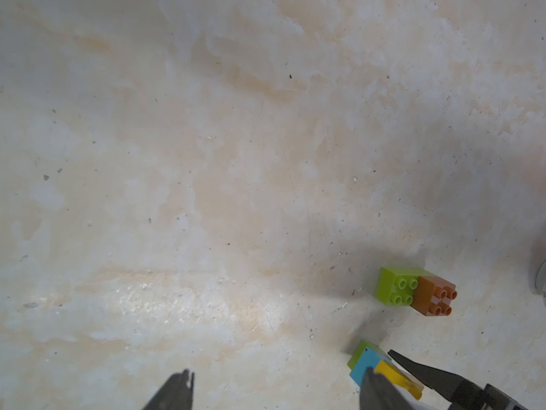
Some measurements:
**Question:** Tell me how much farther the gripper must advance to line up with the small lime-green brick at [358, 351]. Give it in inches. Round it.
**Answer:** 6 inches.

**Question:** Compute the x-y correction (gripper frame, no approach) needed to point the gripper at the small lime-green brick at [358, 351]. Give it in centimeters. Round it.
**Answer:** 9 centimeters right / 17 centimeters down.

